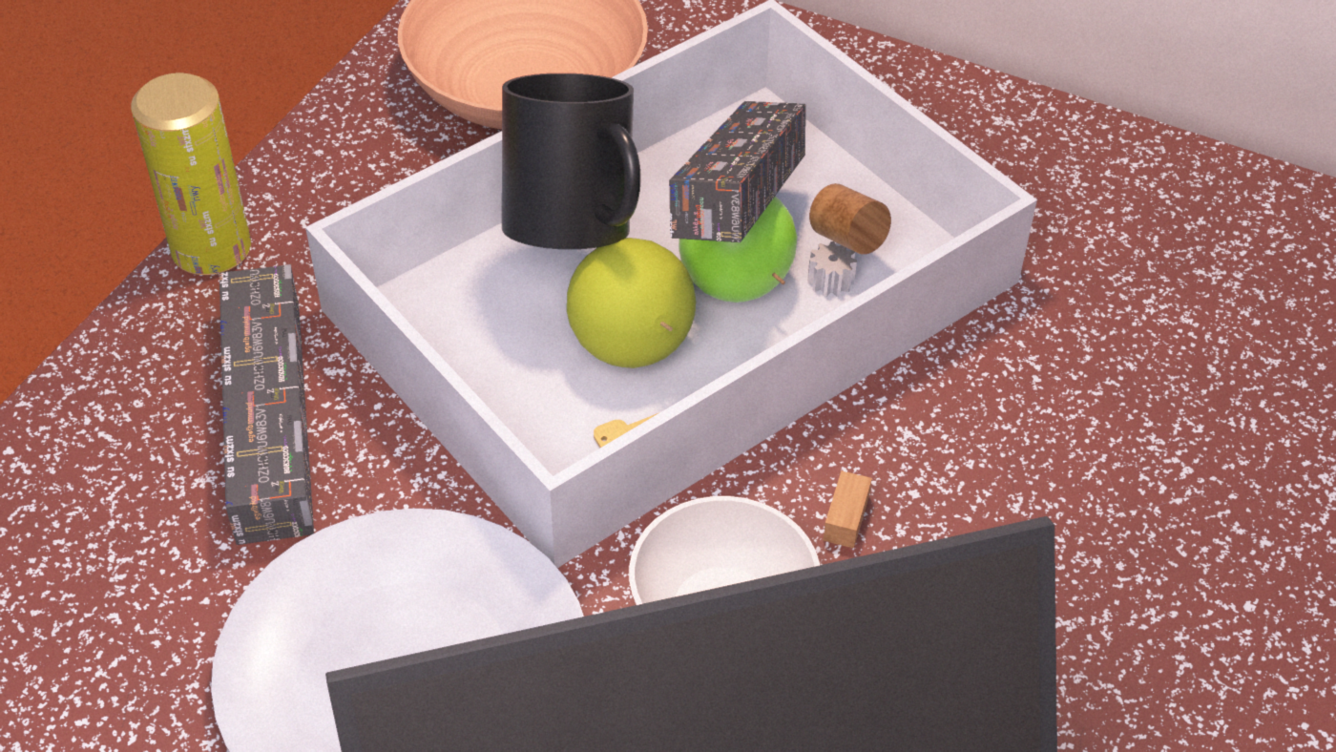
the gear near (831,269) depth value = 118.4 cm
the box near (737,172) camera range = 105.7 cm
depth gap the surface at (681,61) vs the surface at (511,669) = 46.1 cm
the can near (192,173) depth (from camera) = 113.5 cm
